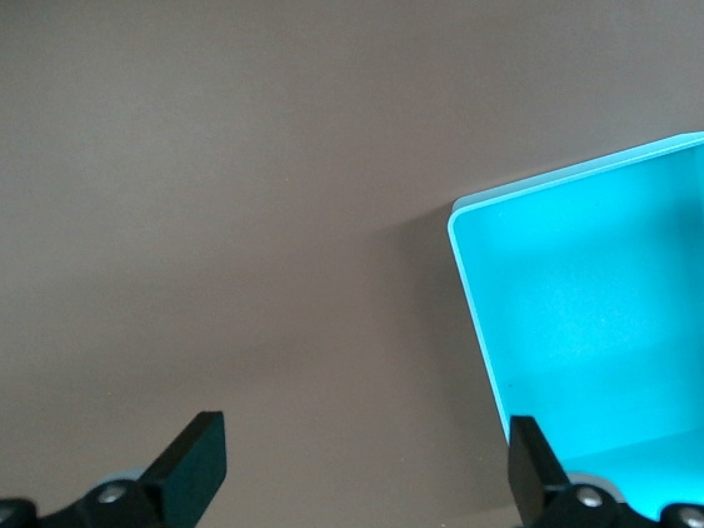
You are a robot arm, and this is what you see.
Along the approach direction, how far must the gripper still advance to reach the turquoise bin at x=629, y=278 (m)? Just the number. 0.293
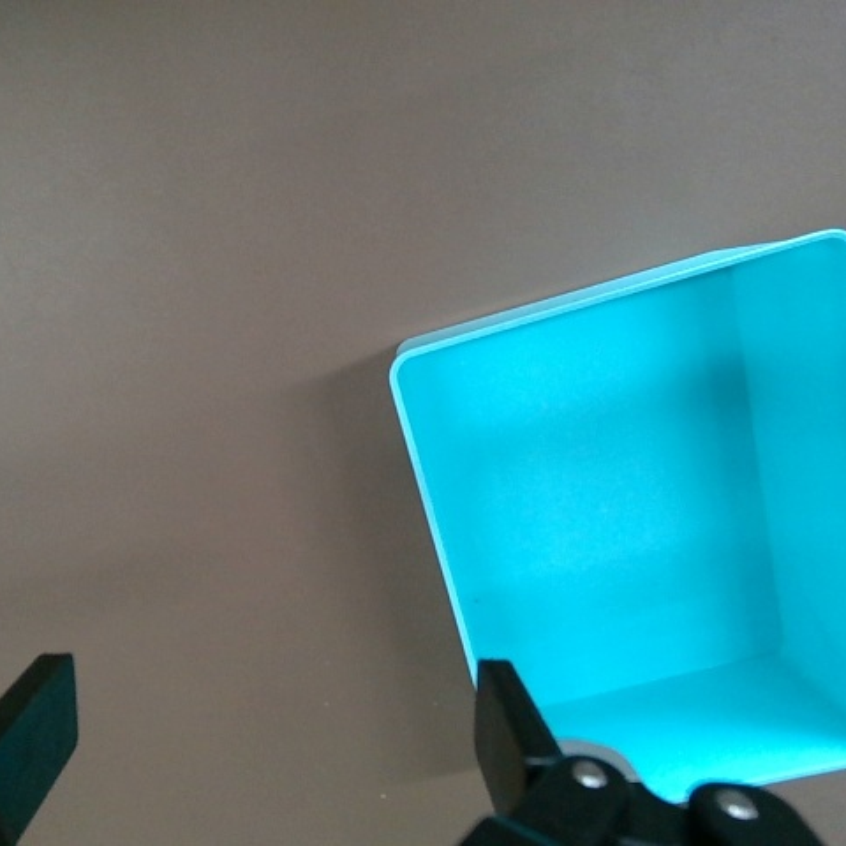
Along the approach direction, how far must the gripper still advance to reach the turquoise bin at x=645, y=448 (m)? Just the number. 0.301
